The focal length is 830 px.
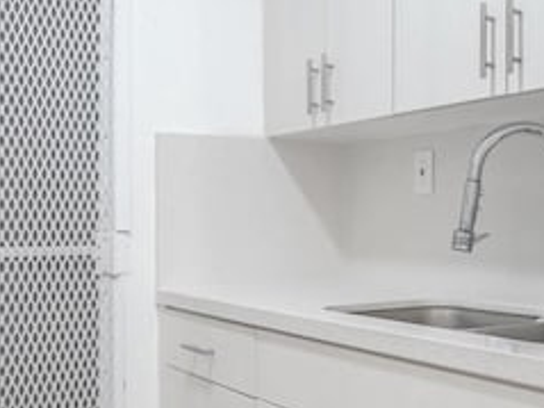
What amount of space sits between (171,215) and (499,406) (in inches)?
54.2

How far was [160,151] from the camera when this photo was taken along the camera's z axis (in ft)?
7.97

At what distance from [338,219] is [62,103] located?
3.07ft

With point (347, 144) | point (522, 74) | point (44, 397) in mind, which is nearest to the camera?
point (522, 74)

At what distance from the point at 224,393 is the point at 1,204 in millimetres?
761

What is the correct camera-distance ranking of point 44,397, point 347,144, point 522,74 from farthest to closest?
point 347,144, point 44,397, point 522,74

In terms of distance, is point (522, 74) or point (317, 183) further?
point (317, 183)

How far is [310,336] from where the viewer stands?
1.69 metres

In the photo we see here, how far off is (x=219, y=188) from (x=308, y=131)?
1.08 feet

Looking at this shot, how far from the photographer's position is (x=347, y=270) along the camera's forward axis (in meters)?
2.67

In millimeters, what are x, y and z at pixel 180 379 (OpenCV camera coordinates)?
(-241, 473, 2280)

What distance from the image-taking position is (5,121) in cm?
222

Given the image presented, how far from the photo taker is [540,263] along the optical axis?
1.95 m

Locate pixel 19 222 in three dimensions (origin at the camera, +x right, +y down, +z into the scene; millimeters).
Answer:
(-656, 47, 2235)

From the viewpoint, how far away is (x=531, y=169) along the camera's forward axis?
197cm

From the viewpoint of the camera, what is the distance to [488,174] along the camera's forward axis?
2.10m

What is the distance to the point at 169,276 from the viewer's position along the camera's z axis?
7.94ft

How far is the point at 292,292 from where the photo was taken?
2.23 meters

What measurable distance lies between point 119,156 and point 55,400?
0.68 m

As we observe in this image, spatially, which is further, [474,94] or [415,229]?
[415,229]

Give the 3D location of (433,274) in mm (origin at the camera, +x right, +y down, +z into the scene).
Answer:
(452, 196, 2282)

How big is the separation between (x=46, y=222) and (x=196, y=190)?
438mm
